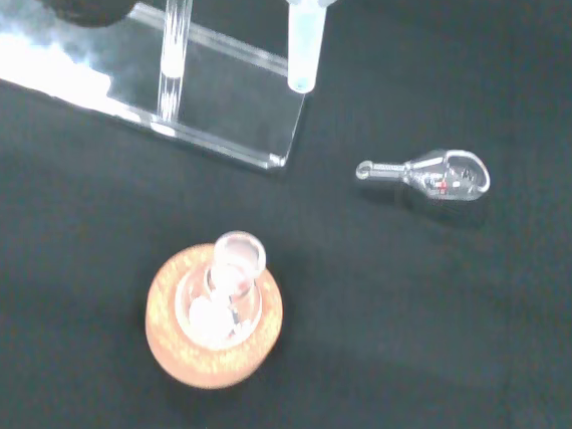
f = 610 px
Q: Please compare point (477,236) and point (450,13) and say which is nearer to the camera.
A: point (477,236)
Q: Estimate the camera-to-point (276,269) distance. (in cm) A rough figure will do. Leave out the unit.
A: 41
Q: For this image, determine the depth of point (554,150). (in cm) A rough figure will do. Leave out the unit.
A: 53
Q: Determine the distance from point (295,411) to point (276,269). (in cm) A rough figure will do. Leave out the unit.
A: 9
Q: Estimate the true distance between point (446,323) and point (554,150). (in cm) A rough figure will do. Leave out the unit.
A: 21
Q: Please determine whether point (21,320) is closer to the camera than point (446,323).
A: yep
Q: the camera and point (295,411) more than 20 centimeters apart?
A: yep
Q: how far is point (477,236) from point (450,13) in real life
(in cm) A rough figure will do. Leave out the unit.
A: 23
